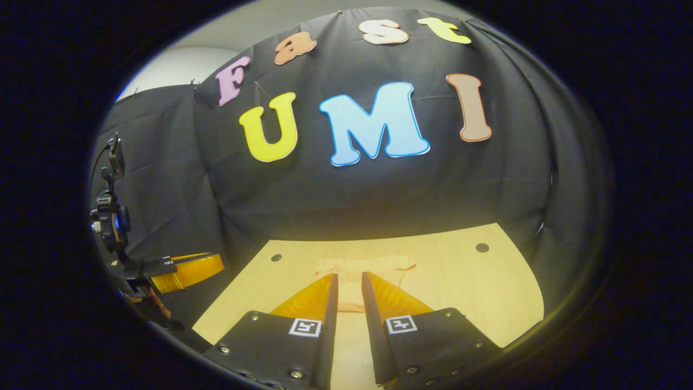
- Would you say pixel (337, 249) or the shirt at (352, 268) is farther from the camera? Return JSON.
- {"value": "pixel (337, 249)"}
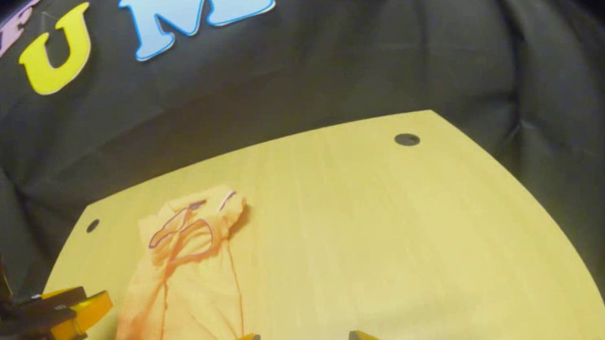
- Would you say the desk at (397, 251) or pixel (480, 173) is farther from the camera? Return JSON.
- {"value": "pixel (480, 173)"}
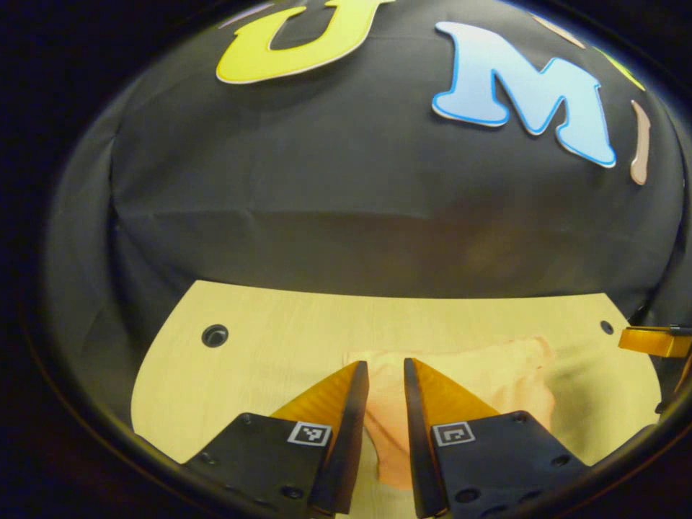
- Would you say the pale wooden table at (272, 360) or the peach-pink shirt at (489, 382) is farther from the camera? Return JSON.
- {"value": "pale wooden table"}
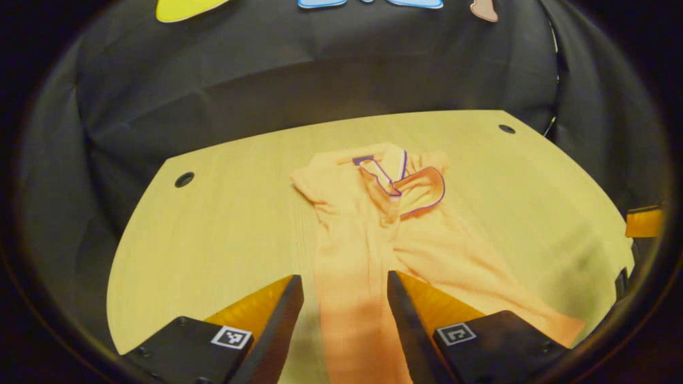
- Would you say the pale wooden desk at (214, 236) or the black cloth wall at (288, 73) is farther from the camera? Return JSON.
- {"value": "black cloth wall"}
